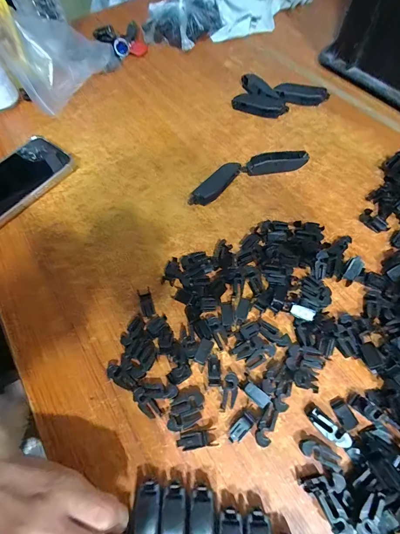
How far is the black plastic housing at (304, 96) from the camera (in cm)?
38.5
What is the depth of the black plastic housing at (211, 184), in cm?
32.0
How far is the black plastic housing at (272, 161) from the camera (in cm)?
33.2
